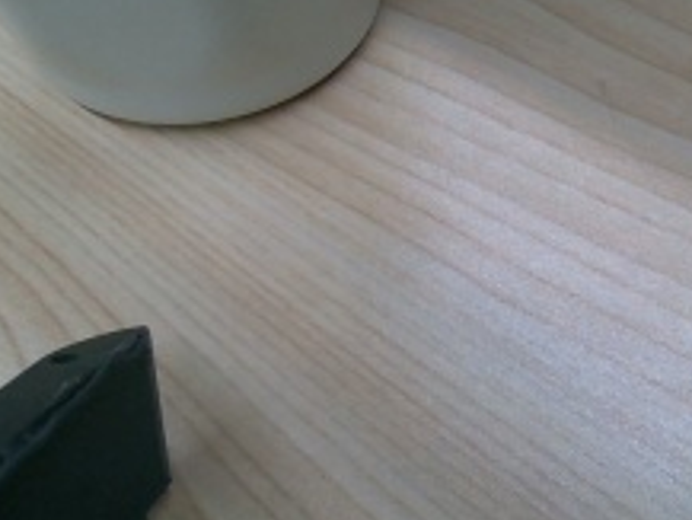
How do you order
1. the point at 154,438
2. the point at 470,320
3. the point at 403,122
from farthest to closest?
the point at 403,122
the point at 470,320
the point at 154,438

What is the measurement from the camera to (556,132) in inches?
4.70

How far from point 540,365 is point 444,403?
0.050ft

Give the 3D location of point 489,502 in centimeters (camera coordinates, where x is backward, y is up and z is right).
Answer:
(-9.0, -3.3, 1.9)

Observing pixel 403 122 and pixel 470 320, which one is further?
pixel 403 122

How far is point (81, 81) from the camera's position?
122 millimetres

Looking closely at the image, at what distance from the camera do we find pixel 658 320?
3.93 inches

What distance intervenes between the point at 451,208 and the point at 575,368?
0.033 meters

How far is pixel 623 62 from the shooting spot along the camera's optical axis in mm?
126

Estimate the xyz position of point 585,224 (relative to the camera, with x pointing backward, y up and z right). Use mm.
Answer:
(-110, 6, 39)

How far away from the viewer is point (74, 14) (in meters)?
0.105

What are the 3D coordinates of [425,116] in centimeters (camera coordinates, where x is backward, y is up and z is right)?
(-12.4, 2.5, 1.5)

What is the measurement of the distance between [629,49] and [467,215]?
1.92 inches

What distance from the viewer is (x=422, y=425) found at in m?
0.097

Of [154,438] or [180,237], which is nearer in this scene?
[154,438]

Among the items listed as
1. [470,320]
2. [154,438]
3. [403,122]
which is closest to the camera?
[154,438]

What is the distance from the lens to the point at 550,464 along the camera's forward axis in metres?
0.092

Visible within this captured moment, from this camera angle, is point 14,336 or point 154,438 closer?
point 154,438

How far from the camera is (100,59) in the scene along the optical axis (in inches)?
4.45

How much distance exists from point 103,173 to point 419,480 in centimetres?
7.5

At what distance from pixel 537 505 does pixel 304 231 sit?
56mm

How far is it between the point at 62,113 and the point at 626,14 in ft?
0.352

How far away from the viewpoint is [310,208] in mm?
117
